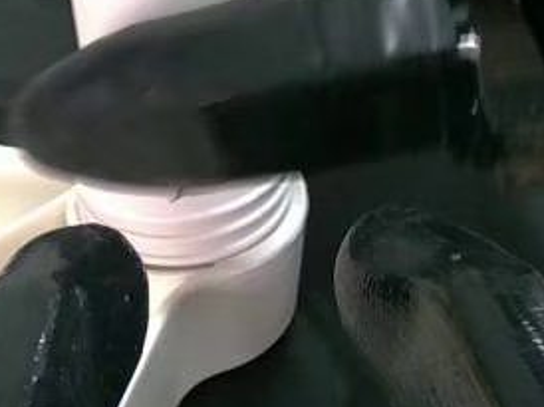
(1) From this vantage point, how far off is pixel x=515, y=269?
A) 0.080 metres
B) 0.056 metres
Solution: A) 0.080 metres
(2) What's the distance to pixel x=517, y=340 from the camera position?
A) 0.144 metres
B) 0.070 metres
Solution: B) 0.070 metres
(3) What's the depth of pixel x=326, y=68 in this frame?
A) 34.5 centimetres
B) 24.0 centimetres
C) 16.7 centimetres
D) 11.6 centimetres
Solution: D) 11.6 centimetres
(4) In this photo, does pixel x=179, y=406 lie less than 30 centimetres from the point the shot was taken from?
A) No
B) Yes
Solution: B) Yes
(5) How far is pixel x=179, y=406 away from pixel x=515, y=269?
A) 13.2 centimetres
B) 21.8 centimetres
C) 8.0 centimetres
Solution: A) 13.2 centimetres
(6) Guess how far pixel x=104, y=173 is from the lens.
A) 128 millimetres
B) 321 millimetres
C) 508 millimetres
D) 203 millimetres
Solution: A) 128 millimetres
